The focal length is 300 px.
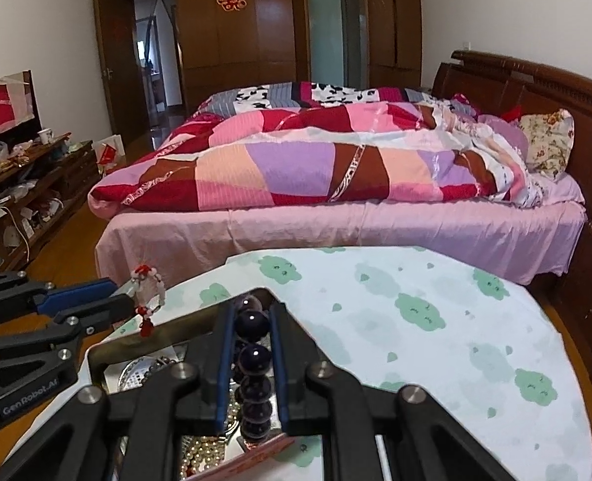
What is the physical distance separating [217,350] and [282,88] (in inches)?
79.46

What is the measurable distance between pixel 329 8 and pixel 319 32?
15.02 inches

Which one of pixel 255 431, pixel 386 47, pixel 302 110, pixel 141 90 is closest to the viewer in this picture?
pixel 255 431

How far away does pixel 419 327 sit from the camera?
0.32 m

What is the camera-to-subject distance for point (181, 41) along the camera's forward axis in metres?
2.46

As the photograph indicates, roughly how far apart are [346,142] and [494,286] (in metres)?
0.70

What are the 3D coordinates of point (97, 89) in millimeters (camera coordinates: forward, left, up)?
(2350, 1995, 1592)

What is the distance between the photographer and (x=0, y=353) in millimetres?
81

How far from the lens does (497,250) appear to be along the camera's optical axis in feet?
2.83

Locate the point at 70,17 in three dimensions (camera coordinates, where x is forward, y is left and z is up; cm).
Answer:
(160.2, 196.3, 209.4)

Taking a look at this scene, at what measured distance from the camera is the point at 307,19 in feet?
7.52

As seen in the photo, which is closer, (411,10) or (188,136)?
(188,136)

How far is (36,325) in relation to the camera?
0.89 meters

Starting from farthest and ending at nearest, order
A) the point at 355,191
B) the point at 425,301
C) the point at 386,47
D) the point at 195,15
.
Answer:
the point at 386,47, the point at 195,15, the point at 355,191, the point at 425,301

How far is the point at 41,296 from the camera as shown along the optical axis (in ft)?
0.44

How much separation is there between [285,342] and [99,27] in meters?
3.62

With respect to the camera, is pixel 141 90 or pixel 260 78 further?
pixel 141 90

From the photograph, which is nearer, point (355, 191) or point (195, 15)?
point (355, 191)

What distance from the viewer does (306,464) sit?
0.661 feet

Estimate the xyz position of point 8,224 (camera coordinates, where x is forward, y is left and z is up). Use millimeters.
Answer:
(1051, 1499, 78)

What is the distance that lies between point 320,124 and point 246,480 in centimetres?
105.9

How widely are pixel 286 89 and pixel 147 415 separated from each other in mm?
2039

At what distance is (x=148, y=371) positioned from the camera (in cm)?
25.2
